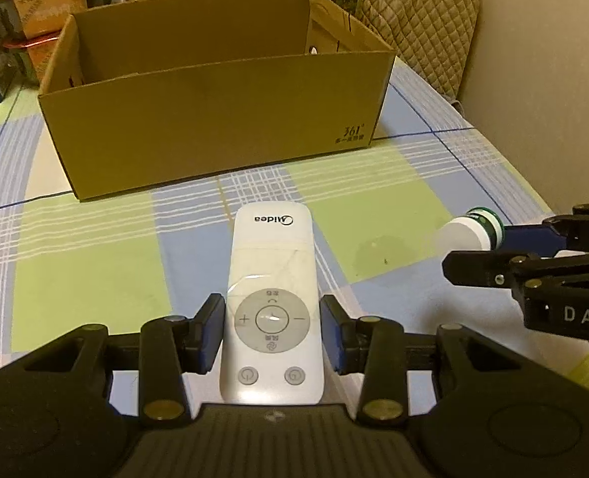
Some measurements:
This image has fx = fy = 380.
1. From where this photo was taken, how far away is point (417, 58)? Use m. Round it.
0.82 metres
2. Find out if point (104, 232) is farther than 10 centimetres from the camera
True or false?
true
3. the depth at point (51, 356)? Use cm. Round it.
7 centimetres
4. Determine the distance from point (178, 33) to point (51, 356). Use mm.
463 millimetres
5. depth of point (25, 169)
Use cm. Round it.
34 centimetres
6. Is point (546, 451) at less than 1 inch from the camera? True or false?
false
